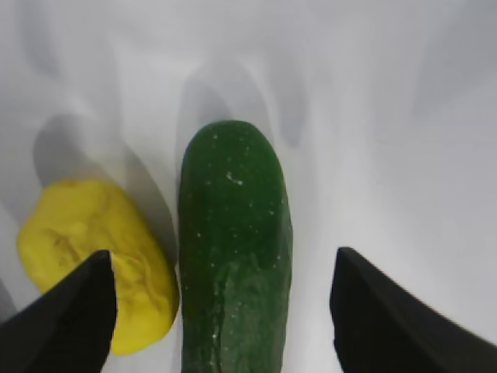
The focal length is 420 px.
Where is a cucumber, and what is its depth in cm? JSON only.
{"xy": [232, 274], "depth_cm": 13.4}
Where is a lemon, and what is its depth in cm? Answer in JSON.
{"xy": [138, 290], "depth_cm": 14.6}
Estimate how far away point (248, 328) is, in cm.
14.0
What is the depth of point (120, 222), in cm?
14.8
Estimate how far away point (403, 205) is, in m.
0.169
